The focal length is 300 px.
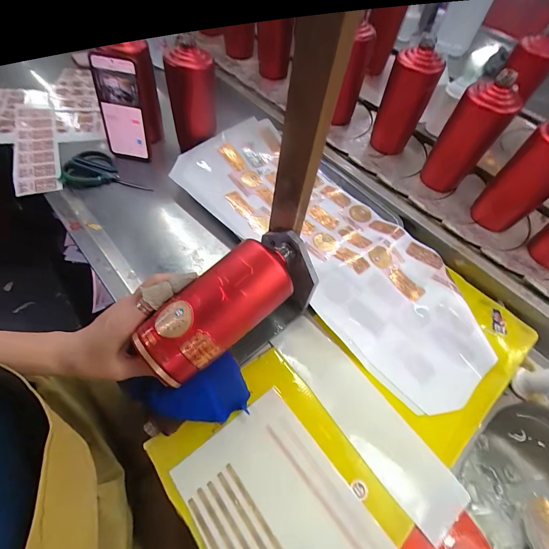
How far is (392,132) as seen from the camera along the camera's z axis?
643 millimetres

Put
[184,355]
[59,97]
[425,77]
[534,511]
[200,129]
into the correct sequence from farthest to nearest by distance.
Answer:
[59,97]
[200,129]
[425,77]
[534,511]
[184,355]

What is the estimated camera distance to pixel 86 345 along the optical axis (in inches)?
12.21

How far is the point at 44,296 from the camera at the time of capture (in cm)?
87.3

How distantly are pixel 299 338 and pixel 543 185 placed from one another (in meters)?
0.445

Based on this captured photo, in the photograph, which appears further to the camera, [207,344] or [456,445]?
[456,445]

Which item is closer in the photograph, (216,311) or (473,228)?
(216,311)

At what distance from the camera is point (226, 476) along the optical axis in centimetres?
31.7

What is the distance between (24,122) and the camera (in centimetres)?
60.9

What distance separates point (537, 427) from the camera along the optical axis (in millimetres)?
433

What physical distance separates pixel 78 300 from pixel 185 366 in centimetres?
75.5

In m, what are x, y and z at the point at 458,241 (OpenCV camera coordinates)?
(0.325, -0.058, 0.523)

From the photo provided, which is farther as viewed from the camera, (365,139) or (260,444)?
(365,139)

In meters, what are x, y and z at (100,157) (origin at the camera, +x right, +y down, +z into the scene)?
(-0.338, -0.227, 0.575)

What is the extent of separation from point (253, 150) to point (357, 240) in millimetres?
270

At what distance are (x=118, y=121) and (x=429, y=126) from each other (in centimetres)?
66.8

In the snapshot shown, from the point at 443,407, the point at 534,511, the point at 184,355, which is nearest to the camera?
the point at 184,355

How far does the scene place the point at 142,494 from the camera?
408 mm

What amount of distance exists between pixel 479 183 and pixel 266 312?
572mm

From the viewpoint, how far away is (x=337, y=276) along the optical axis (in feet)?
1.564

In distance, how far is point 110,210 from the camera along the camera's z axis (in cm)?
52.6

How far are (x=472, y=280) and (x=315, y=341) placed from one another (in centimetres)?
29.9

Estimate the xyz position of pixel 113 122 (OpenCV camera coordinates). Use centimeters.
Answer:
(-29.7, -28.1, 54.7)
